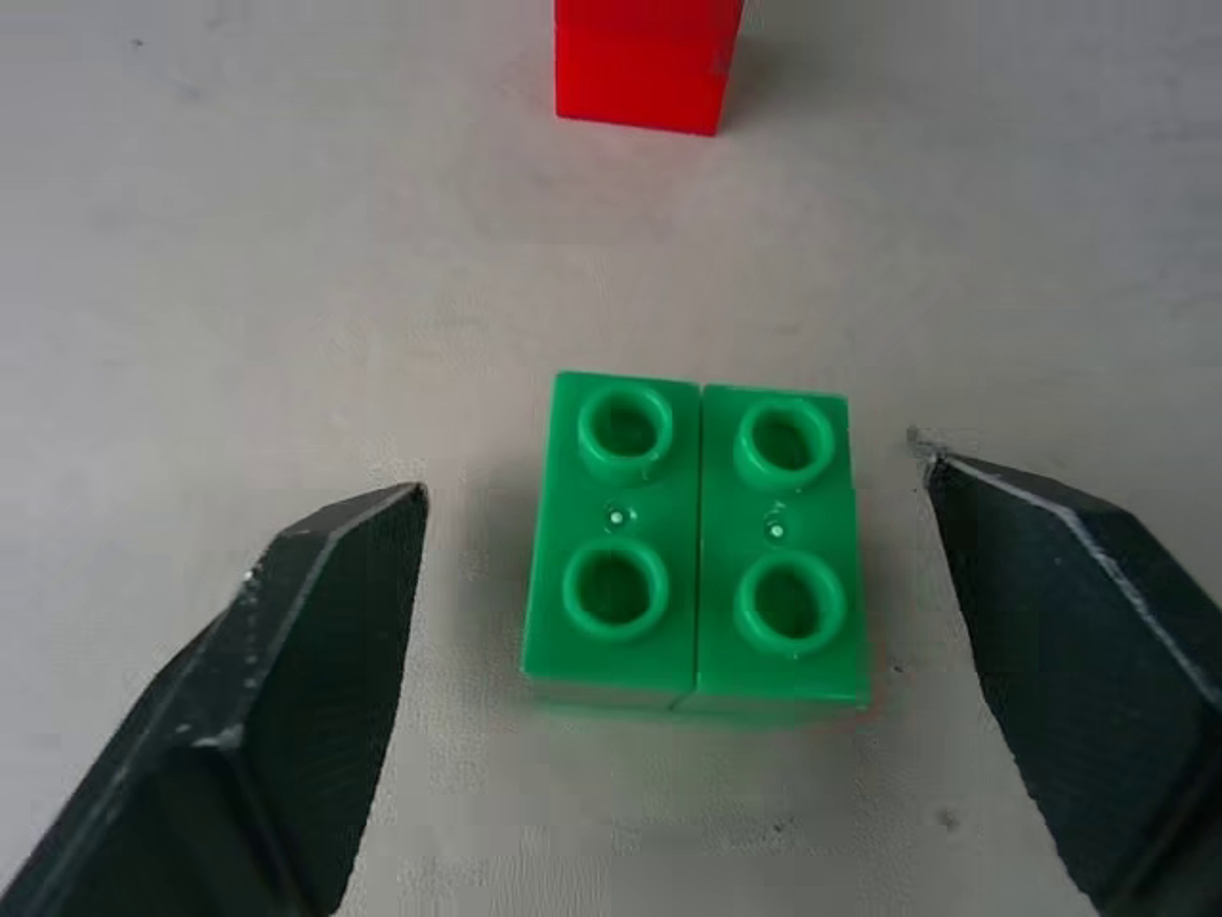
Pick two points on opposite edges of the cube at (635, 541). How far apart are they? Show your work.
True size: about 1.7 cm
Endpoints: (537, 534), (695, 546)
Size in pixels = sqrt((695 - 537)^2 + (546 - 534)^2) = 158 px
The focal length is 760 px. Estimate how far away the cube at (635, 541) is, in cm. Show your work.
Depth = focal length * true size / size in pixels = 760 * 1.7 / 158 = 8.2 cm
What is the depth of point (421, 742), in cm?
9.6
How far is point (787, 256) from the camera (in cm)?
12.8
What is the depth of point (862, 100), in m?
0.144
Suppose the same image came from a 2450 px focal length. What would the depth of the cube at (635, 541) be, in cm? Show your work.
Depth = focal length * true size / size in pixels = 2450 * 1.7 / 158 = 26.4 cm
